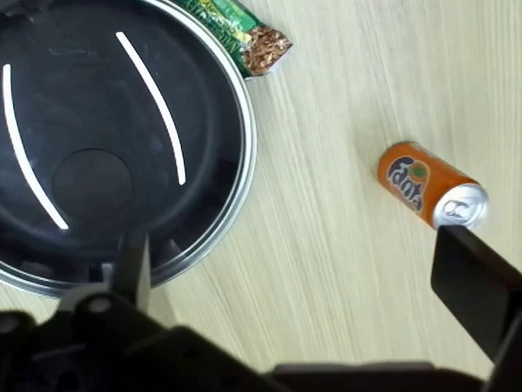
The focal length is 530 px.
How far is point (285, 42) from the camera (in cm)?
46.8
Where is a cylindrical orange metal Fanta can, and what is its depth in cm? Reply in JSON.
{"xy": [446, 198], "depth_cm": 45.6}
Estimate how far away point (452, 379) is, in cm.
9.6
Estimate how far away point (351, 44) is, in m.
0.497
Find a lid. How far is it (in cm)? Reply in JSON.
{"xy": [82, 138], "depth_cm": 49.0}
